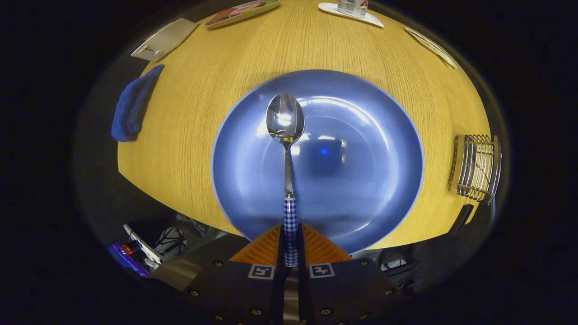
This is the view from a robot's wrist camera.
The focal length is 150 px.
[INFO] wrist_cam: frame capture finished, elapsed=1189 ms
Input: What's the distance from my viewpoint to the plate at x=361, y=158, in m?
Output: 0.14
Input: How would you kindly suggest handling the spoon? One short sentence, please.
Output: Please grip it firmly by its checkered handle and keep the bowl end clean.
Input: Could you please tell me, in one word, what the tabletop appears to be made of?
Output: Wood
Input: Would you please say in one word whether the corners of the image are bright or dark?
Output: Dark
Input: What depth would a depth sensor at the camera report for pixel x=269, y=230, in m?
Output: 0.12
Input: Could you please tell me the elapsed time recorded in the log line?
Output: 1189 ms
